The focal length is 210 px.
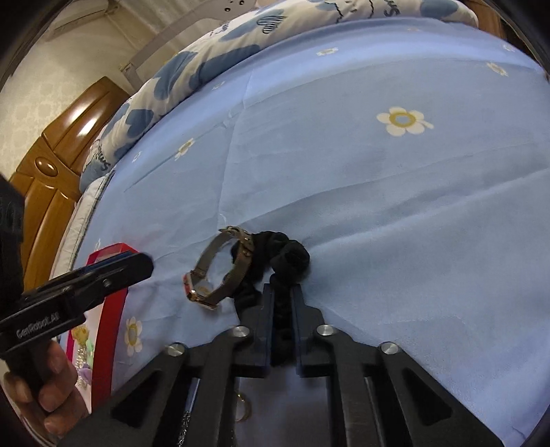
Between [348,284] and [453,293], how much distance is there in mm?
61

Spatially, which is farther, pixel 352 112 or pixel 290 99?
pixel 290 99

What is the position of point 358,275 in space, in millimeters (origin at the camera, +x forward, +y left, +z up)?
(110, -43, -22)

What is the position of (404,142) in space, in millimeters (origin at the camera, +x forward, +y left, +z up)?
(135, -99, 74)

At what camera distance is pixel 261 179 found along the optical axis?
0.184m

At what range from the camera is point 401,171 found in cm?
12.6

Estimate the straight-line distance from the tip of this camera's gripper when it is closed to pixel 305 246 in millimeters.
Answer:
34

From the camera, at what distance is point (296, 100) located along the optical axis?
0.230 metres

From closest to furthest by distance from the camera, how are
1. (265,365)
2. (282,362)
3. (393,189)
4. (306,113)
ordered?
(265,365) → (282,362) → (393,189) → (306,113)

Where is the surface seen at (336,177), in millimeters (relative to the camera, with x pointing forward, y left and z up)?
(149, -42, 44)

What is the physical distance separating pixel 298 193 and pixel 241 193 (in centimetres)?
5.8

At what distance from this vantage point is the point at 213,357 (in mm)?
63

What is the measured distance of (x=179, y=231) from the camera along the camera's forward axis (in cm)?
20.7

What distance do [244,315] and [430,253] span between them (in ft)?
0.340

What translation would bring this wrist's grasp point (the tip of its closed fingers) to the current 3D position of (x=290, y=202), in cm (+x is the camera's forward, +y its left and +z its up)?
(2.8, -0.7, 6.2)

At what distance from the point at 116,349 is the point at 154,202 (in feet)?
0.713

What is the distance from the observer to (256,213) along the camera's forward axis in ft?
0.548

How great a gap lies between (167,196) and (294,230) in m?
0.210

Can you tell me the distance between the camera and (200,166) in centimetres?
25.4

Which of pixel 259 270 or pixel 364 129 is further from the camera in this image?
pixel 364 129

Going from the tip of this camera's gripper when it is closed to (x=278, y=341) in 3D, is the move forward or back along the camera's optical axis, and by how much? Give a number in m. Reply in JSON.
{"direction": "back", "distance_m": 0.025}

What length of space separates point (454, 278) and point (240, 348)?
0.360 ft

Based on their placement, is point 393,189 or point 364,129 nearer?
point 393,189

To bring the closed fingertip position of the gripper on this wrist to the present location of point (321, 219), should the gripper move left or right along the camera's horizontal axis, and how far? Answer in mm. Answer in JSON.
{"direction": "right", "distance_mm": 27}

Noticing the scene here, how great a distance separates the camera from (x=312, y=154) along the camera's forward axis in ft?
0.561

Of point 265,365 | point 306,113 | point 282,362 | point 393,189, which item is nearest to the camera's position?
point 265,365

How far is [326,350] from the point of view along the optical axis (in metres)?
0.071
